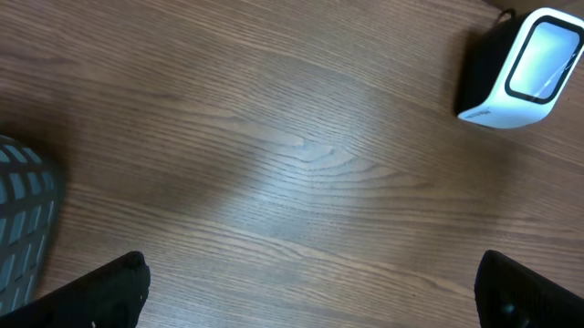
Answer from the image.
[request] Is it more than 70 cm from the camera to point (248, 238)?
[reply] No
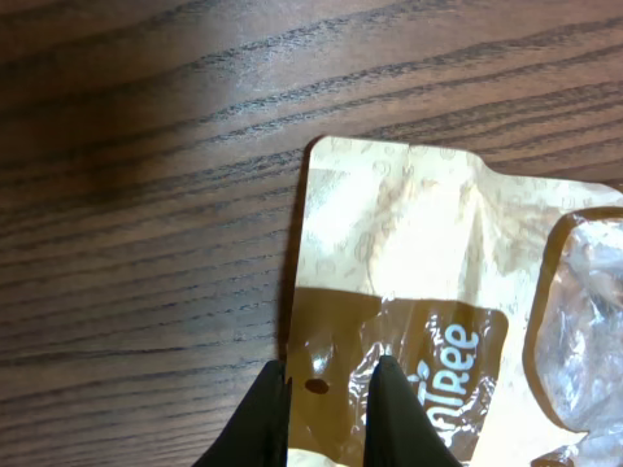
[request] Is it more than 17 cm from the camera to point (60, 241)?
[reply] No
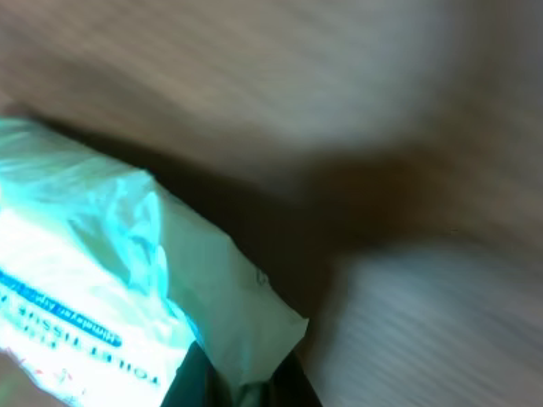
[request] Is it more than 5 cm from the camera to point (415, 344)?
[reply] Yes
